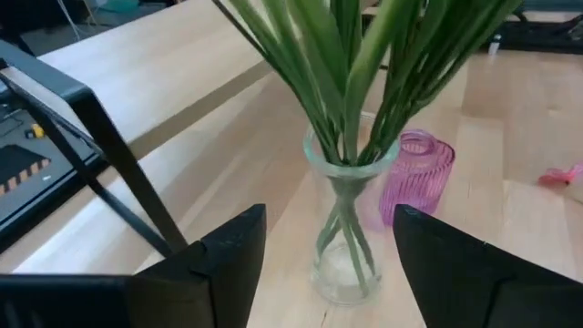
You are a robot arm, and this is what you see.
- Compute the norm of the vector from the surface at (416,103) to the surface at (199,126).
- 14.0 inches
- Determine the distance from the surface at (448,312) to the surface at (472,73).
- 18.3 inches
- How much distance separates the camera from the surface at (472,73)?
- 17.2 inches
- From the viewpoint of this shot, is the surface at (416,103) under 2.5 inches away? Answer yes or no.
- No
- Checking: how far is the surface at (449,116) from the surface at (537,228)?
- 6.6 inches
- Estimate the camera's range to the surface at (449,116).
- 14.6 inches
